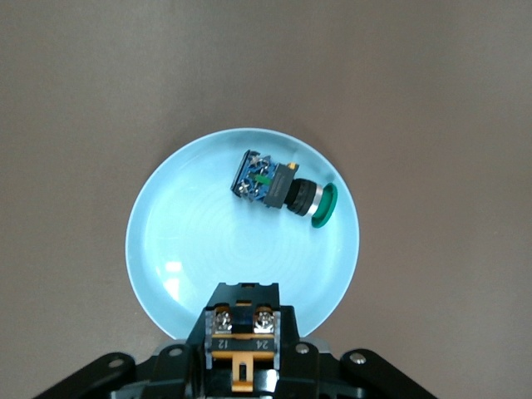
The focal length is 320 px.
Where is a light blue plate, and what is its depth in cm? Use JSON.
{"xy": [196, 237], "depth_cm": 25.8}
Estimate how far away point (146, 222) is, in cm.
24.6
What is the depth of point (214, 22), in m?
0.243
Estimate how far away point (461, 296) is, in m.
0.323
